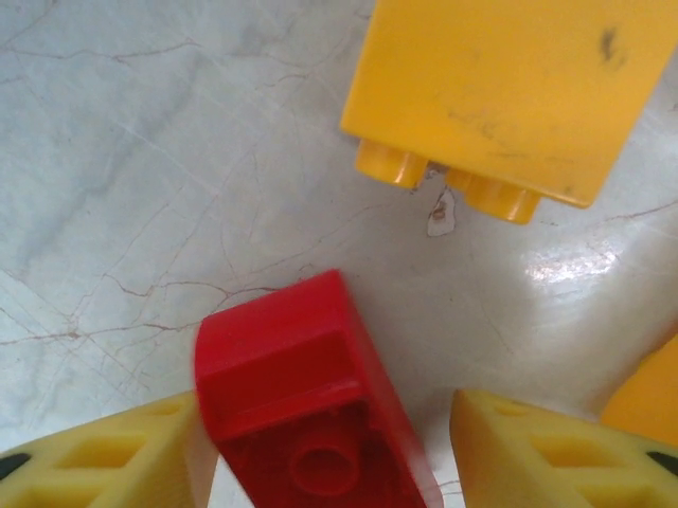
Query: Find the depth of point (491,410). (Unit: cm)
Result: Point (491,410) appears at a camera distance of 7.7 cm.
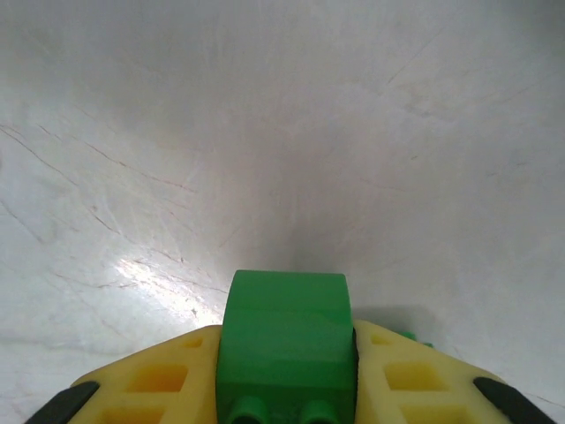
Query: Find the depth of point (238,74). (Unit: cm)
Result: Point (238,74) appears at a camera distance of 11.6 cm.
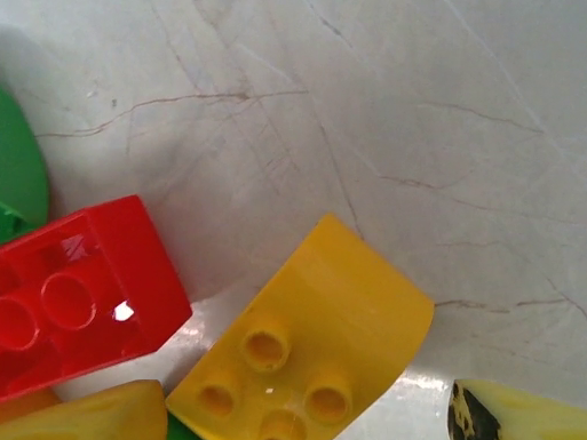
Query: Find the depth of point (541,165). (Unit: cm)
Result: Point (541,165) appears at a camera distance of 9.0 cm.
